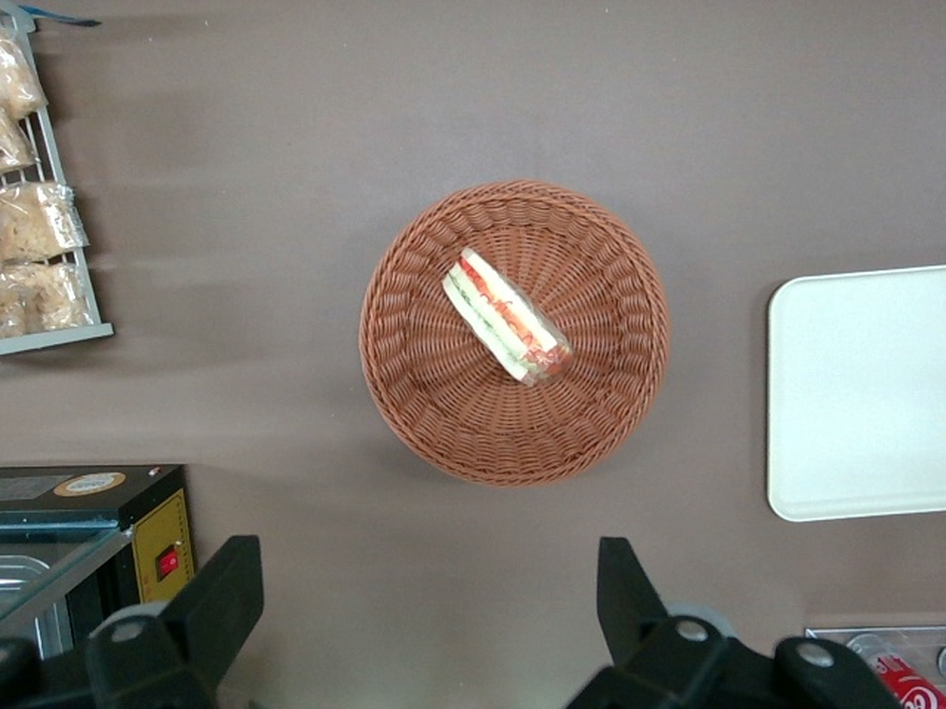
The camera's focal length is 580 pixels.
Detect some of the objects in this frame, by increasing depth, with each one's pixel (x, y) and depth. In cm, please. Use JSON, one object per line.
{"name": "plastic bread bag", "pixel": [521, 338], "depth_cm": 48.5}
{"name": "plastic bread bag", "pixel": [39, 222], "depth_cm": 54.3}
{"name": "plastic bread bag", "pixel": [15, 297], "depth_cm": 54.5}
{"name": "plastic bread bag", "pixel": [56, 302], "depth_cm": 55.5}
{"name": "gray wire rack", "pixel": [37, 127], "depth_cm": 56.1}
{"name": "brown wicker basket", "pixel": [430, 380], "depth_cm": 59.6}
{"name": "white tray", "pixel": [858, 362], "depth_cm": 59.6}

